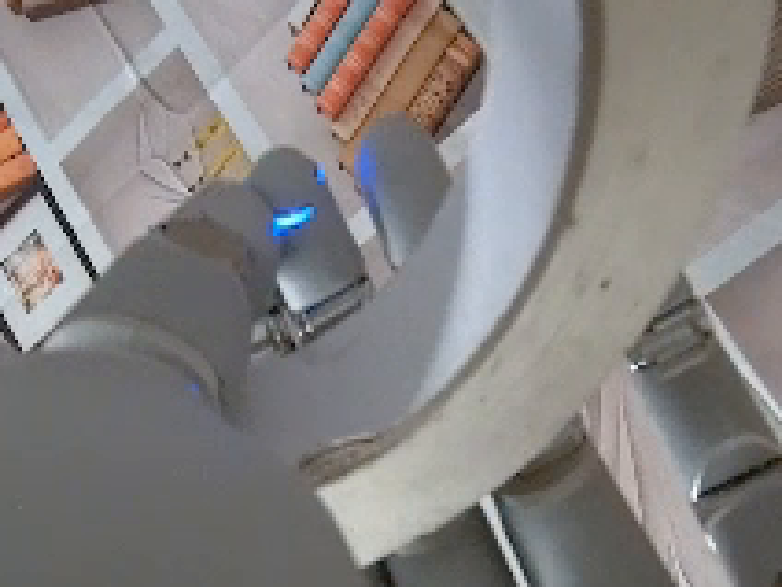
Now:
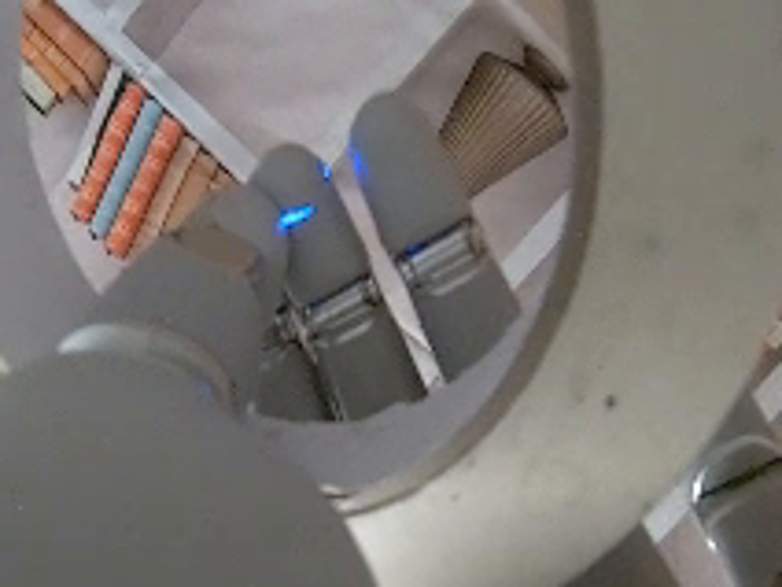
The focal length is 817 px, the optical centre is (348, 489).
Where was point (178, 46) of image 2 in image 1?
out of view
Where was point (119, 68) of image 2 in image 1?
out of view
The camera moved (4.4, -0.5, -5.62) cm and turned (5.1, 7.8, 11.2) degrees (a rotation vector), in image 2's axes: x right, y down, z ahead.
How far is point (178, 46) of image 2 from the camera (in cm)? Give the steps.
In image 1: out of view, so can't triangulate
Estimated depth ≈ 58.8 cm
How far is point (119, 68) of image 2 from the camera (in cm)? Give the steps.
In image 1: out of view, so can't triangulate
Estimated depth ≈ 59.7 cm
